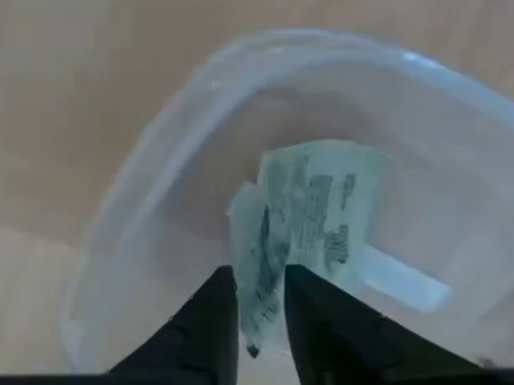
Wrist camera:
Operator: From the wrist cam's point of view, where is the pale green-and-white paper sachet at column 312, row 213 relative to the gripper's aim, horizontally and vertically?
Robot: right: 0.5 inches; up: 0.6 inches
